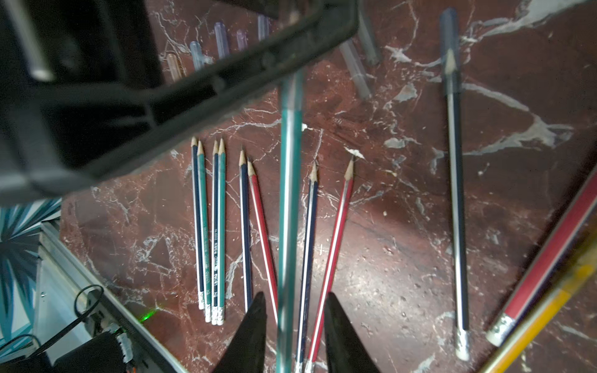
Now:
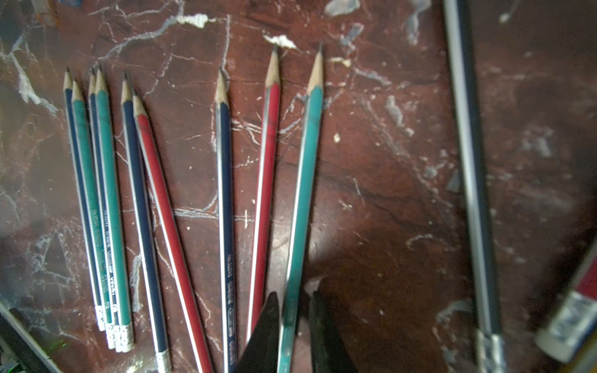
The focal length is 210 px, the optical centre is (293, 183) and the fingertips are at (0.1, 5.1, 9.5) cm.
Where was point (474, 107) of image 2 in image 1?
[462, 213]
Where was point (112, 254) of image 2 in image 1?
[217, 258]
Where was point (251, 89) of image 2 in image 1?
[332, 174]
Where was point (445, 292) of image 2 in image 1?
[441, 306]
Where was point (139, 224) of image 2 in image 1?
[243, 242]
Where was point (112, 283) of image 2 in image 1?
[215, 278]
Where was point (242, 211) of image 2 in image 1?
[319, 244]
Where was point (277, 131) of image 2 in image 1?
[348, 203]
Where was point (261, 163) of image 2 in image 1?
[337, 221]
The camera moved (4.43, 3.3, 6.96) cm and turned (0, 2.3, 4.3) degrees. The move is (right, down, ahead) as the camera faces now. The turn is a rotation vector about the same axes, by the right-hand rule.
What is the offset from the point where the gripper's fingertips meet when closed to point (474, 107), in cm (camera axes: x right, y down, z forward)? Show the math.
Match in image 1: (462, 213)
Lens distortion: small, but non-square pixels can throw off triangulation
Estimated depth ≈ 6.8 cm
Right of the camera ≈ 5.8 cm
Down from the camera ≈ -2.3 cm
From the fingertips = (right, down, depth) - fingertips = (5.8, -2.3, 6.8) - (0.1, 5.1, 9.5) = (5.7, -7.4, -2.7) cm
Between the fingers? no
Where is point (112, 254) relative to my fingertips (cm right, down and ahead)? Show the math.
Match in image 1: (217, 258)
Lens distortion: small
With the camera's turn undone = (217, 258) rotated by (0, -2.3, -4.3) degrees = (213, 265)
Shift in x = 213 - 112 = 101 px
Pixels from centre = 213 - 293 = -80 px
Depth = (focal length × move right - pixels from centre × move ahead) / shift = (210 × 4.43 - (-80) × 6.96) / 101 = (930.3 - (-556.8)) / 101 = 1487.1 / 101 = 14.7 cm
Right of the camera ≈ -12.7 cm
Down from the camera ≈ 4.7 cm
From the fingertips = (right, down, depth) - fingertips = (-12.7, 4.7, 14.7) - (0.1, 5.1, 9.5) = (-12.8, -0.4, 5.2) cm
Between the fingers? no
